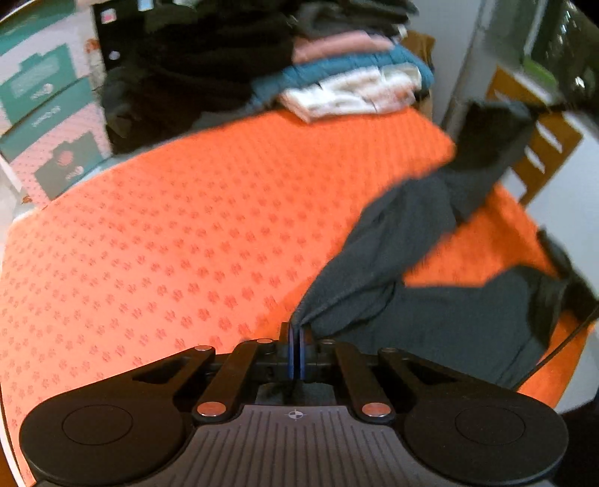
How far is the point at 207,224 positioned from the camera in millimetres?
281

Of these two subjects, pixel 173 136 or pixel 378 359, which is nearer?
pixel 378 359

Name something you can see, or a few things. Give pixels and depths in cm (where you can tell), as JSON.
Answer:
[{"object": "dark grey garment", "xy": [404, 240]}, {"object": "orange patterned table cover", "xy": [187, 232], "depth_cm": 27.4}]

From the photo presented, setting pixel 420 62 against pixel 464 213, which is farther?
pixel 420 62

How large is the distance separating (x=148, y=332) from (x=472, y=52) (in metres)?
1.43

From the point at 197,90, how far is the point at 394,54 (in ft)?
1.17

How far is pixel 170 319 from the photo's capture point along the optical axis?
0.728 ft

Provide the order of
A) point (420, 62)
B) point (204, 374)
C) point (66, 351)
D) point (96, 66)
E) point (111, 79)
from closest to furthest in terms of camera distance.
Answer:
point (204, 374) → point (66, 351) → point (96, 66) → point (111, 79) → point (420, 62)

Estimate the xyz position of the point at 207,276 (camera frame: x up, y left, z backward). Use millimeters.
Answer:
(-21, 83, -248)

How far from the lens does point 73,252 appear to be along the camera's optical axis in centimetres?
25.5

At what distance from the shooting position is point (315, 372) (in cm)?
9.1

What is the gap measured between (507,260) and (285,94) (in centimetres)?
40.0

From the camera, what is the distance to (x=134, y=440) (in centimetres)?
4.3

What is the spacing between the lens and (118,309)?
0.22m

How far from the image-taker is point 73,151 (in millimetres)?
298

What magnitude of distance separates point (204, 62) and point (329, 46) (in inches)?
7.96

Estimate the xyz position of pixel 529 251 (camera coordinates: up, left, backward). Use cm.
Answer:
(0.2, -31.1, -27.9)

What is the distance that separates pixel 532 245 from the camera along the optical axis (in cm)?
28.5
